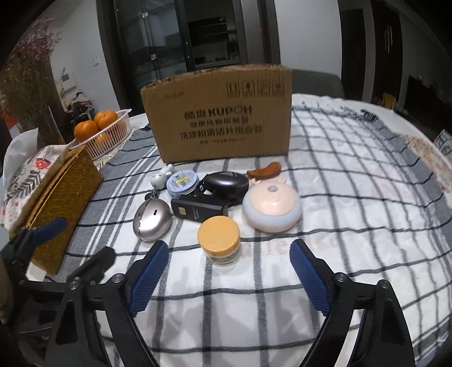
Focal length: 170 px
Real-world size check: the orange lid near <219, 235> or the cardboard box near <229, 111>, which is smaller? the orange lid
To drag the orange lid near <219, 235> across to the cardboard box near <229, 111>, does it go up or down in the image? up
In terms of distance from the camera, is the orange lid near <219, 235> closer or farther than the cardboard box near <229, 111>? closer
